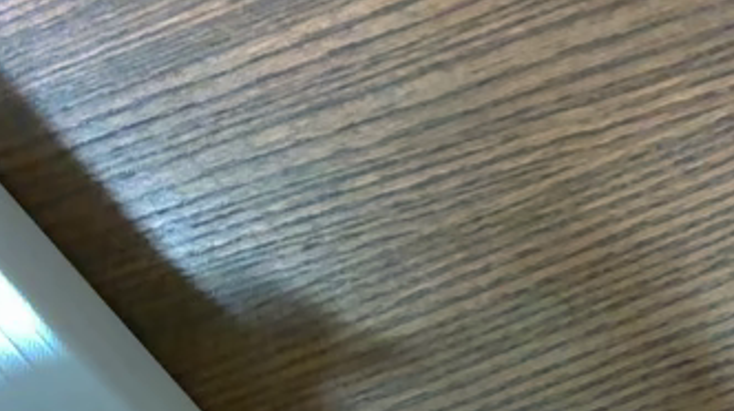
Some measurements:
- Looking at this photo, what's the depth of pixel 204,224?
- 0.126 metres.
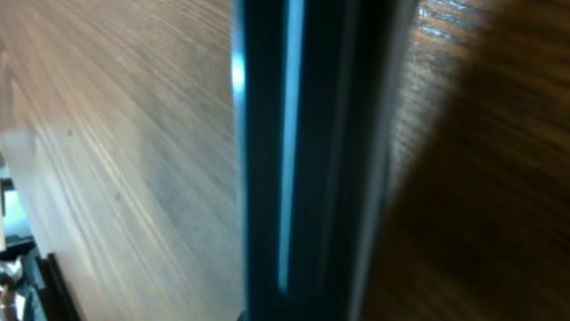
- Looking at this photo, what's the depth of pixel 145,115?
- 0.221 metres.
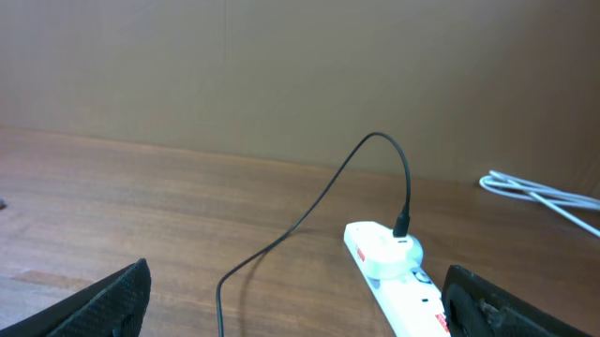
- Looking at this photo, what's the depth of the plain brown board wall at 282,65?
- 0.565 metres.
